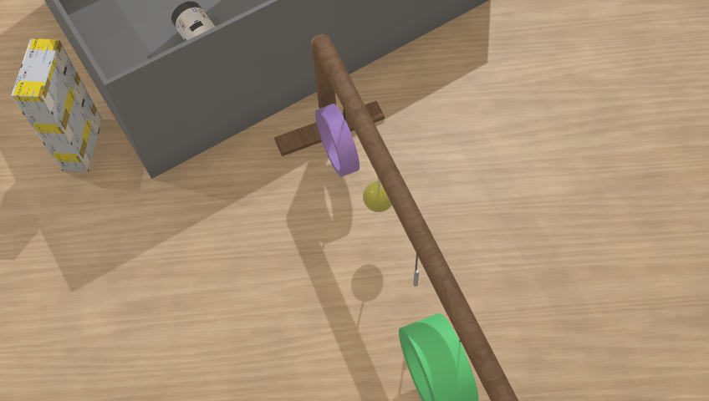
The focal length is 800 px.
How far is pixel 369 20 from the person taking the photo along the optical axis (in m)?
1.14

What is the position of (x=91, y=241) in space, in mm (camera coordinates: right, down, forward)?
(-359, 56, 1096)

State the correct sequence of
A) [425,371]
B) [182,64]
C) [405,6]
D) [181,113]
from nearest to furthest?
[425,371] < [182,64] < [181,113] < [405,6]

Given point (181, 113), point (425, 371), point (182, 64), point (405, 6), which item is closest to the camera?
point (425, 371)

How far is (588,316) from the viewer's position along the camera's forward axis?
102.3cm

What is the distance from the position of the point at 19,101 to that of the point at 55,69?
0.06m

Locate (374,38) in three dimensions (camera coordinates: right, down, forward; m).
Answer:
(0.030, -0.239, 1.187)

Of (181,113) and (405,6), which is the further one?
(405,6)

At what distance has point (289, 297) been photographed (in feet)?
3.44

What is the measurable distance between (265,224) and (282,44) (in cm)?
24.4

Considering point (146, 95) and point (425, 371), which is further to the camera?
point (146, 95)

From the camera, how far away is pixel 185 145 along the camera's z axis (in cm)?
112.6

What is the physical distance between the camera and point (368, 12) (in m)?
1.13

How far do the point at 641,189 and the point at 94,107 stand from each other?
783 millimetres

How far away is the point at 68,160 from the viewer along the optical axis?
1.12 metres

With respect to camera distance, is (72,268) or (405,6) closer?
(72,268)

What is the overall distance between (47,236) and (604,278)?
751 millimetres

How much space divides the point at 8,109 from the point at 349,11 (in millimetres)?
538

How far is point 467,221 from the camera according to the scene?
3.587ft

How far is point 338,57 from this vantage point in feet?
3.20

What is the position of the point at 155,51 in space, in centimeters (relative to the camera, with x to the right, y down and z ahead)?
(-30.9, -23.2, 124.9)

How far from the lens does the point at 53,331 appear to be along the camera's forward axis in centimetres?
103.6

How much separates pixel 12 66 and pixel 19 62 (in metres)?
0.01
